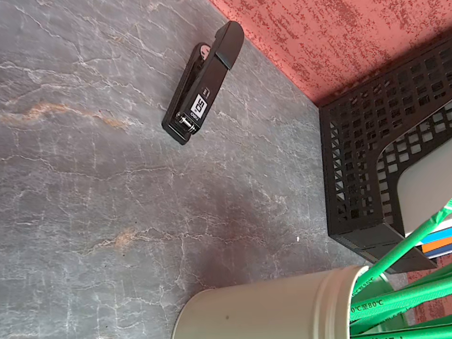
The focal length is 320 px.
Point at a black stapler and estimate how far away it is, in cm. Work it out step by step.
Position in the image: (210, 62)
Edges: (172, 136), (232, 21)
Span in pixels = √((232 − 172)² + (136 − 21)²) = 130 px
Actual span ≈ 14.6 cm
Distance from the camera = focal length × actual span / span in pixels = 320 × 14.6 / 130 = 35.9 cm
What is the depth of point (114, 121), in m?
0.291
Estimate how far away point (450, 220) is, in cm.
47.4
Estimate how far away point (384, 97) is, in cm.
54.2
